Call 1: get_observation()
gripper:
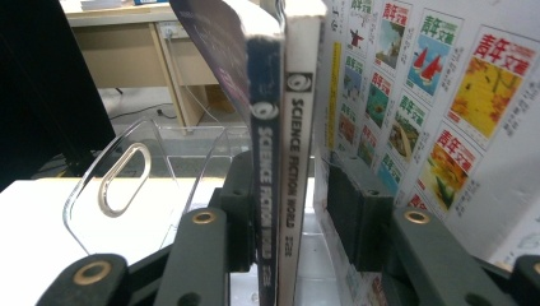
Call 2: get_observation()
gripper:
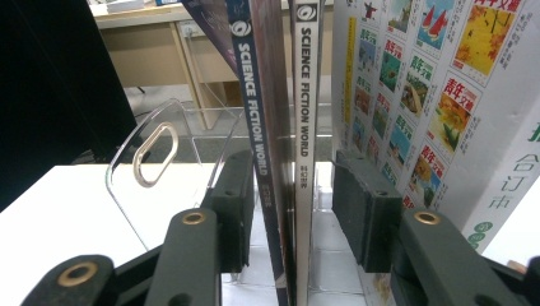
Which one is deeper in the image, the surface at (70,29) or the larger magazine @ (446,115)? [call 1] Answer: Farther: the surface at (70,29)
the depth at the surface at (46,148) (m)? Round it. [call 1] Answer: I'd estimate 1.39 meters.
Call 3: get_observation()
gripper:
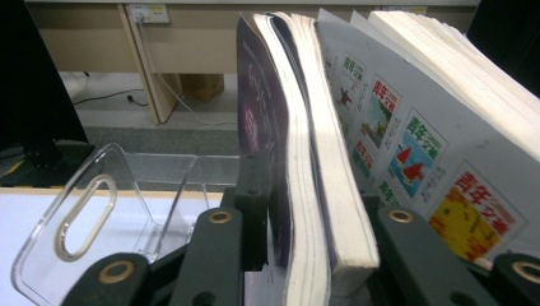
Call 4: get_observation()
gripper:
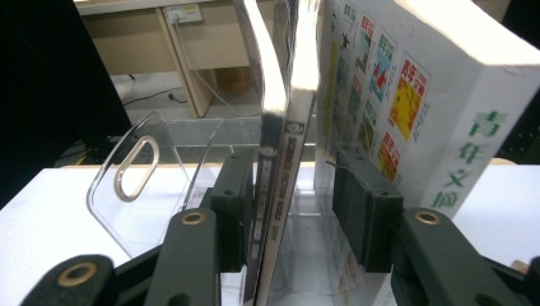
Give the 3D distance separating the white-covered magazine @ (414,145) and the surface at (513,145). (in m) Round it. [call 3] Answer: approx 0.03 meters
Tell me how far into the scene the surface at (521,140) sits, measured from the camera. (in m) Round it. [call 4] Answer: 1.18 meters, roughly.
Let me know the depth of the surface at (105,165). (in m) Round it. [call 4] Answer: Its depth is about 0.25 meters.
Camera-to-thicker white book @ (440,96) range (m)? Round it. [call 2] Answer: 0.13 meters or so.
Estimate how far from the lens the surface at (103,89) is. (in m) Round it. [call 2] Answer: I'd say 1.27 meters.
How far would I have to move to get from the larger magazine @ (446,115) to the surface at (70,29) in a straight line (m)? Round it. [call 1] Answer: ~1.36 meters
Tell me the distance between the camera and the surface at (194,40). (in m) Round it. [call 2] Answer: Roughly 1.47 meters.
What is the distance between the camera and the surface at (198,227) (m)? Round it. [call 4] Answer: It's 0.06 meters away.
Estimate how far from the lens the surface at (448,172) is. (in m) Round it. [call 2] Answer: 0.12 meters, roughly.
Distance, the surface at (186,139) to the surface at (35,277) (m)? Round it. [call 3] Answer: Best guess: 1.43 meters.
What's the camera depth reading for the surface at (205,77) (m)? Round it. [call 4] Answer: It's roughly 1.80 meters from the lens.
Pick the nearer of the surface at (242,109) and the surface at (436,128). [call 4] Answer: It's the surface at (436,128).
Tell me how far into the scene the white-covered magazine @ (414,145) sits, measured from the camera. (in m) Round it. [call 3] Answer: The depth is 0.09 meters.
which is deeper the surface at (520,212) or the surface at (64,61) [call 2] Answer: the surface at (64,61)
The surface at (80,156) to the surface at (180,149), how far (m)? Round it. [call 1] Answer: About 1.39 meters.
